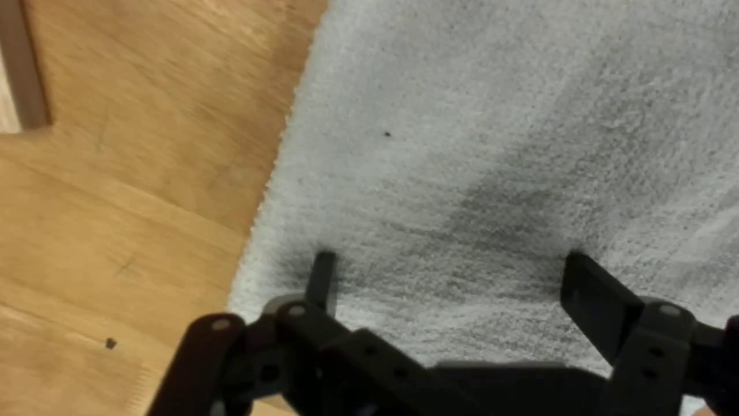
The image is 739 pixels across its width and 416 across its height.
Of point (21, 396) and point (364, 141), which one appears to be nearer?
point (364, 141)

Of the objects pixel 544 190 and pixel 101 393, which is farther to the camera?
pixel 101 393

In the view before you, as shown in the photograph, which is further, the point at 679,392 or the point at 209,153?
the point at 209,153

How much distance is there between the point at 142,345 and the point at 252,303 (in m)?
0.059

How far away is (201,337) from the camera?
0.333 ft

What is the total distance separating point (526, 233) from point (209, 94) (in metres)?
0.123

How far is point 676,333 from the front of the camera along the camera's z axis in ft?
0.342

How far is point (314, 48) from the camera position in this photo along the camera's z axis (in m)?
0.140

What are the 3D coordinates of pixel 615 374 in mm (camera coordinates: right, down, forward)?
(48, 33, 84)

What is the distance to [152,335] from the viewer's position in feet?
0.609

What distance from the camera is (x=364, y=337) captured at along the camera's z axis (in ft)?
0.314

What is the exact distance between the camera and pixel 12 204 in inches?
6.36

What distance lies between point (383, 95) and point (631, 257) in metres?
0.109

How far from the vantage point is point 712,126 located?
140 mm

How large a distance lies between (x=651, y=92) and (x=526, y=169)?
45 mm

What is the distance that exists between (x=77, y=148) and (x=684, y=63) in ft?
0.683

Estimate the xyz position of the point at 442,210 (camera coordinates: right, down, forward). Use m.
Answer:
(0.026, 0.000, 0.153)

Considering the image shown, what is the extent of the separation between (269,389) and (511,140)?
10.8cm

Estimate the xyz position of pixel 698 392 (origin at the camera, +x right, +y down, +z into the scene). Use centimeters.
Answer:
(8.8, 4.9, 11.4)

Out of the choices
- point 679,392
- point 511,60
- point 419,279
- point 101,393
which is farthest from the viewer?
point 101,393

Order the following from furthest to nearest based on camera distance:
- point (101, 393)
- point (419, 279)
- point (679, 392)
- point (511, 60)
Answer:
point (101, 393) → point (419, 279) → point (511, 60) → point (679, 392)

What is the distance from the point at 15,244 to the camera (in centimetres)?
16.8

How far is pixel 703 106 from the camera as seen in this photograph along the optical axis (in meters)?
0.138
